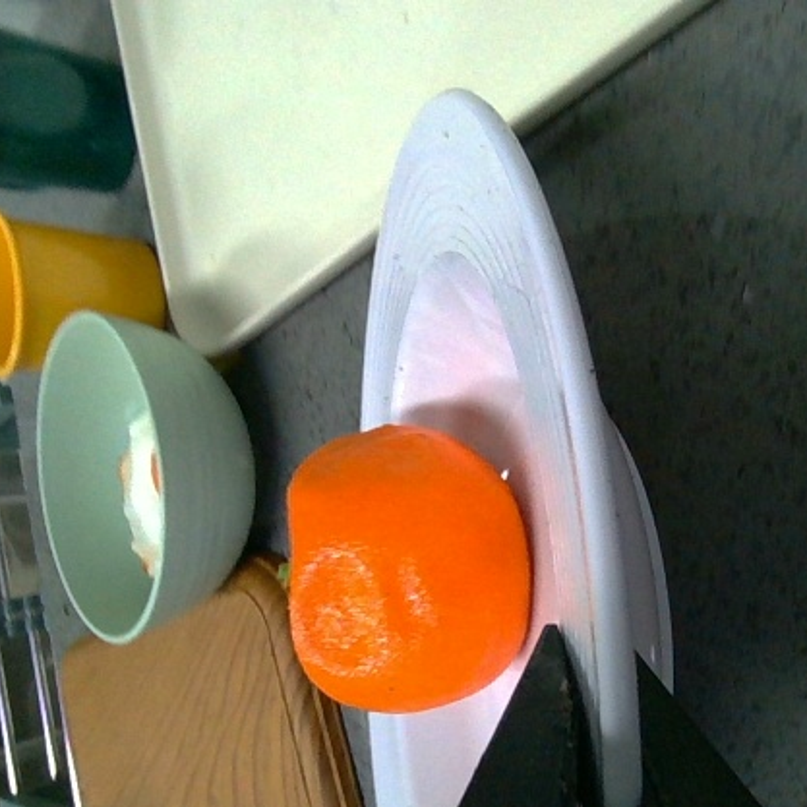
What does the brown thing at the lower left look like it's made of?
Wood, judging by the grain.
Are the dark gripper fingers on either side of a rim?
Yes, they are.
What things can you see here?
There is an orange fruit, a white dish, a green bowl, a yellow cup, a dark green cup, a cream tray and a brown wood-grained item.
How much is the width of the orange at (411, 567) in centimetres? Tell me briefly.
Roughly 4.8 centimetres.
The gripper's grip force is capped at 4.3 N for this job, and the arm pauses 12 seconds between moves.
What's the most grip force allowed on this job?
The grip force is capped at 4.3 N.
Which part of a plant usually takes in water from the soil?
The roots.
